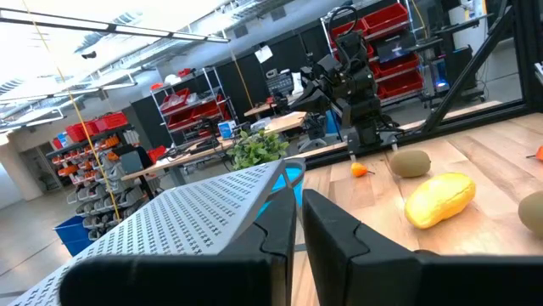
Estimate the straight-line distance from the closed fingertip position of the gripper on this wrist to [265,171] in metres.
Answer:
0.277

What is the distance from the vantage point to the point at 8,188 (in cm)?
454.9

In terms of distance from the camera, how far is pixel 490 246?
32.2cm

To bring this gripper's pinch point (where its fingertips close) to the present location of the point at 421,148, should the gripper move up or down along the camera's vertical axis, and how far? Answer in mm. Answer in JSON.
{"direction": "up", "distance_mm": 37}

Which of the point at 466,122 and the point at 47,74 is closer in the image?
the point at 466,122

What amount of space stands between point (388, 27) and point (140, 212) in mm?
4485

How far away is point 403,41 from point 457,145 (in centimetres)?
398.7

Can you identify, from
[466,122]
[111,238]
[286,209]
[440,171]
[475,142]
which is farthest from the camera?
[466,122]

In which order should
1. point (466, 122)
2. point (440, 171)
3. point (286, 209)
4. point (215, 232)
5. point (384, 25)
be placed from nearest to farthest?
1. point (286, 209)
2. point (215, 232)
3. point (440, 171)
4. point (466, 122)
5. point (384, 25)

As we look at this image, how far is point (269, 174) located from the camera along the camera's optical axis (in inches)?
14.48

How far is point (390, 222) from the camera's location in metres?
0.434

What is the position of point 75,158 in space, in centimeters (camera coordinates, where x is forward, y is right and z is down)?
(292.8, -213.8, 2.7)

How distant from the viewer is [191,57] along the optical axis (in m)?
5.129

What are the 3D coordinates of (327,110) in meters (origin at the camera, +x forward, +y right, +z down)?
(0.626, 0.121, -0.104)

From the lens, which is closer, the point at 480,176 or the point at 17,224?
the point at 480,176

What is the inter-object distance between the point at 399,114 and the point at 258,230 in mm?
4387

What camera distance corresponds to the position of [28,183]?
476.9cm

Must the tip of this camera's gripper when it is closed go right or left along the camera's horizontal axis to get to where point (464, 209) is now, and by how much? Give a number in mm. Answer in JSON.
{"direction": "right", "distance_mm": 270}

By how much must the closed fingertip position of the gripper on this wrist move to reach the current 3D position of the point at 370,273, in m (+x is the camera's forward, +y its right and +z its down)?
(-0.060, 0.007, 0.002)

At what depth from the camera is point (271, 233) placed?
0.068m

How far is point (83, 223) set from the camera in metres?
3.213

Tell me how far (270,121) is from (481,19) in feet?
10.178

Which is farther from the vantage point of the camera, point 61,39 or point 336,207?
point 61,39

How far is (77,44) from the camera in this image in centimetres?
433.7

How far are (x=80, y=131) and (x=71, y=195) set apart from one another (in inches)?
34.51

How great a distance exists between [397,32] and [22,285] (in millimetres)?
5637

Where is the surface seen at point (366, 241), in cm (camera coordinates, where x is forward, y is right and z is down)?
(6.4, 2.2, 2.0)
